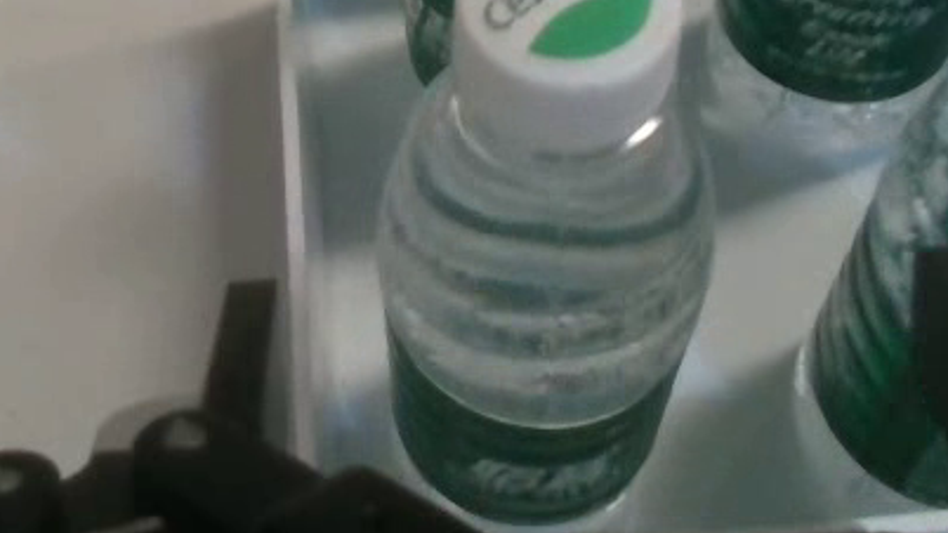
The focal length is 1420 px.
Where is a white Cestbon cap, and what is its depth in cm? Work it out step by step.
Location: (567, 3)
Edge pixels: (456, 23), (677, 43)
Span in pixels = √((677 - 456)² + (43 - 23)²) = 222 px
Real span ≈ 3.0 cm
Distance = focal length · real span / span in pixels = 1420 · 3.0 / 222 = 19.2 cm
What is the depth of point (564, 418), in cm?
25.4
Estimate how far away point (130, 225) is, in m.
0.40
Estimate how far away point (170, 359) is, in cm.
37.5
